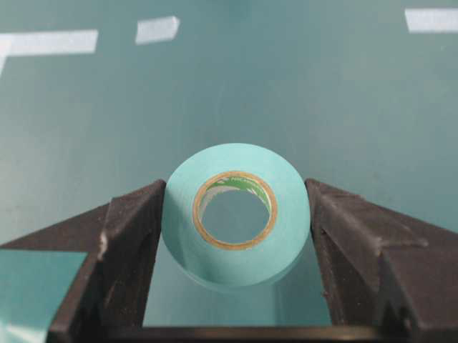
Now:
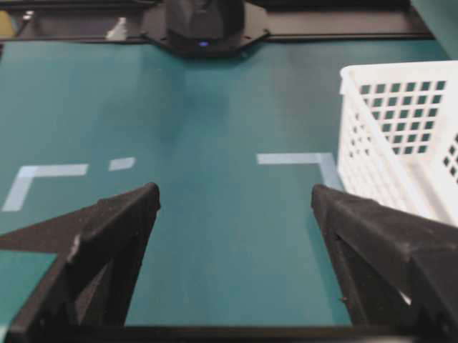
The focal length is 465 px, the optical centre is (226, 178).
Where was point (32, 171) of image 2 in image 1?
[5, 48]
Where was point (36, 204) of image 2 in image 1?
[13, 110]
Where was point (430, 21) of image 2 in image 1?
out of view
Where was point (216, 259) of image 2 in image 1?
hidden
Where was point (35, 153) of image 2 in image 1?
[10, 12]
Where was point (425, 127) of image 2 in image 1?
out of view
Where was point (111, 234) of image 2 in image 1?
on the gripper
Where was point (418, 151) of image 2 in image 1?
out of view
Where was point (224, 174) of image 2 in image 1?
[345, 52]
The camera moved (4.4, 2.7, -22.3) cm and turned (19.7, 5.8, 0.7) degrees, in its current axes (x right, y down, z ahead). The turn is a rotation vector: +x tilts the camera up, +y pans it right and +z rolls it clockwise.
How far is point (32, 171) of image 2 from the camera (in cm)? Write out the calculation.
In image 1: (5, 48)
Lens distortion: small
With the camera's turn undone = (5, 48) rotated by (-19.7, -5.8, -0.7) degrees = (-48, 212)
Shift in x = -48 - 32 = -80 px
Pixels from centre = -48 - 226 = -274 px
Depth = (focal length * move right - pixels from centre * move ahead) / shift = (465 * 4.4 - (-274) * (-22.3)) / (-80) = (2046 - 6110.2) / (-80) = -4064.2 / (-80) = 50.8 cm
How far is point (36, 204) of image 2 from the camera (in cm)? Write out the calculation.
In image 1: (13, 110)
Lens distortion: small
With the camera's turn undone = (13, 110) rotated by (-19.7, -5.8, -0.7) degrees = (-50, 276)
Shift in x = -50 - 36 = -86 px
Pixels from centre = -50 - 226 = -276 px
Depth = (focal length * move right - pixels from centre * move ahead) / shift = (465 * 4.4 - (-276) * (-22.3)) / (-86) = (2046 - 6154.8) / (-86) = -4108.8 / (-86) = 47.8 cm
